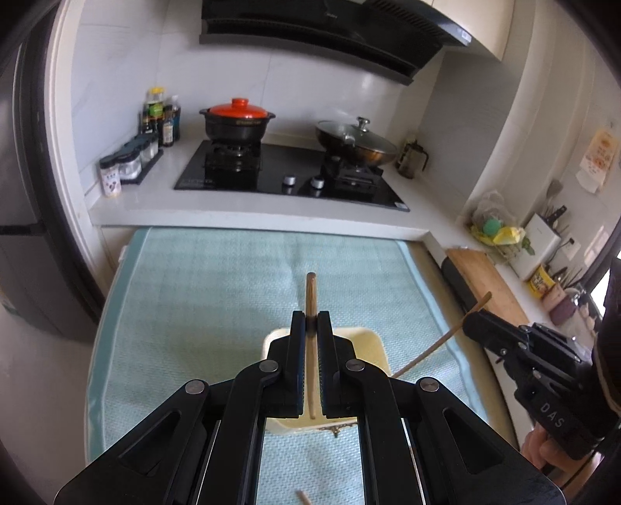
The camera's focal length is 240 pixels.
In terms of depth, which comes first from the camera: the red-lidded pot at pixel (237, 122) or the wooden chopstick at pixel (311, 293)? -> The wooden chopstick
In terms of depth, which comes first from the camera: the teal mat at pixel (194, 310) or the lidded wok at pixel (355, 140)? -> The teal mat
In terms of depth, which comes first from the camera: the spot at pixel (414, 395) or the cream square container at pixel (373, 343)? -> The spot at pixel (414, 395)
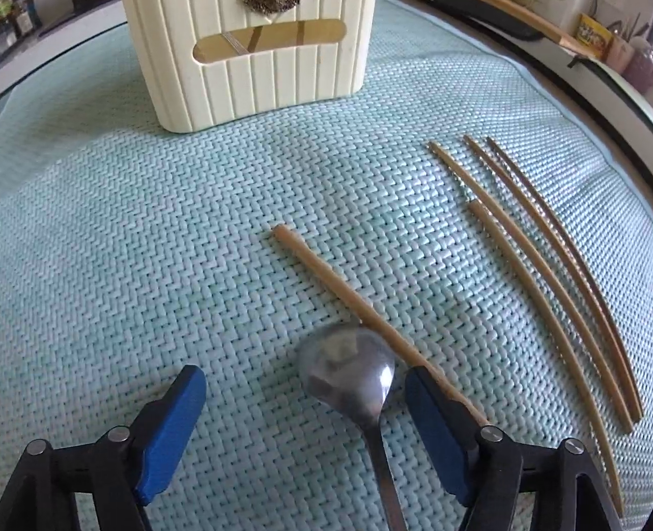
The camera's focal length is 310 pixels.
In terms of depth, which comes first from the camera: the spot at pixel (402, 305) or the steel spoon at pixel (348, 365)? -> The steel spoon at pixel (348, 365)
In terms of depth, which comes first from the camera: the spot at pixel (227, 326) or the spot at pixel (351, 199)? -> The spot at pixel (227, 326)
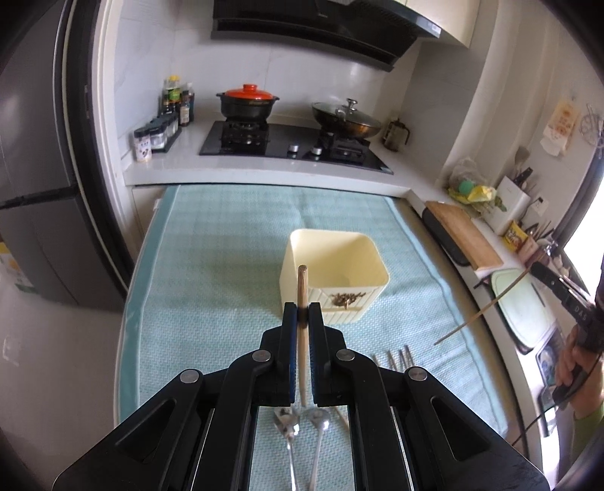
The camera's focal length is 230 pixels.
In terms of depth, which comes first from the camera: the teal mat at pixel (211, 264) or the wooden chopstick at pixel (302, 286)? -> The wooden chopstick
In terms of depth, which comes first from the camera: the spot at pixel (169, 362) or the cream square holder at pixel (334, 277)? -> The spot at pixel (169, 362)
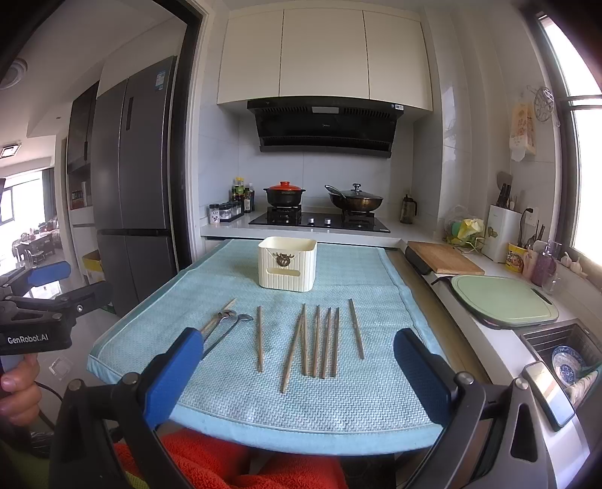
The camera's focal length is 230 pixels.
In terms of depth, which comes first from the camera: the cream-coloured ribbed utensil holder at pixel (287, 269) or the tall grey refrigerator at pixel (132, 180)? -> The cream-coloured ribbed utensil holder
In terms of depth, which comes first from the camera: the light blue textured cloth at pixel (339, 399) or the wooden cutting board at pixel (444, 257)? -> The light blue textured cloth
